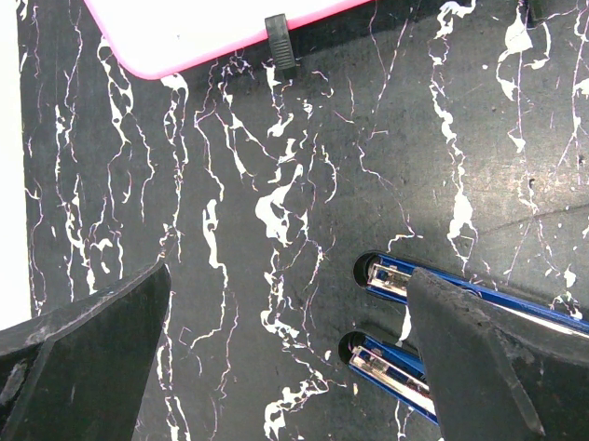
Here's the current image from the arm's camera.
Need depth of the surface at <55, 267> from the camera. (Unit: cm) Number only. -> 36.7
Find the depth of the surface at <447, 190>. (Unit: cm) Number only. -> 25.1
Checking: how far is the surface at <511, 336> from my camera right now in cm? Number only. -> 8.2
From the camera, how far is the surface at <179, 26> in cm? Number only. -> 26.0
